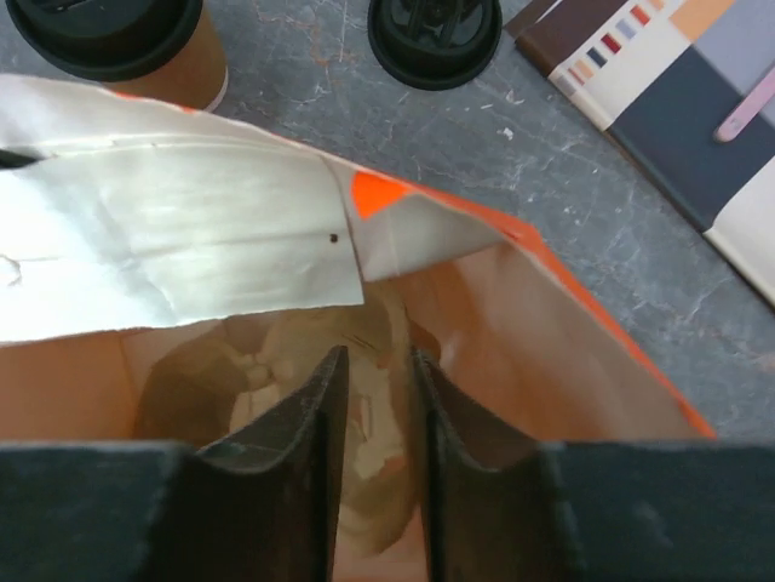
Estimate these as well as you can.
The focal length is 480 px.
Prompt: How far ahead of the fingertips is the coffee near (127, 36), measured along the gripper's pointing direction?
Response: approximately 147 mm

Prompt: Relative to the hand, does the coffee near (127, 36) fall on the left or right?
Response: left

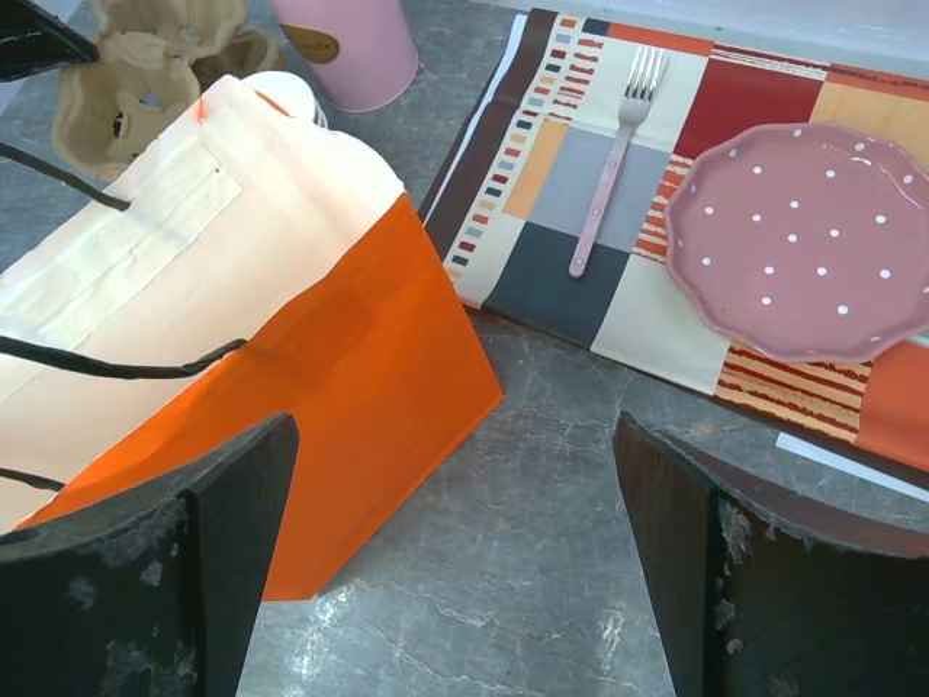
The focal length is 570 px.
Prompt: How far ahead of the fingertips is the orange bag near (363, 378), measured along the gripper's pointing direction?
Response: approximately 78 mm

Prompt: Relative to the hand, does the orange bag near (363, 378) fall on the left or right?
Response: left

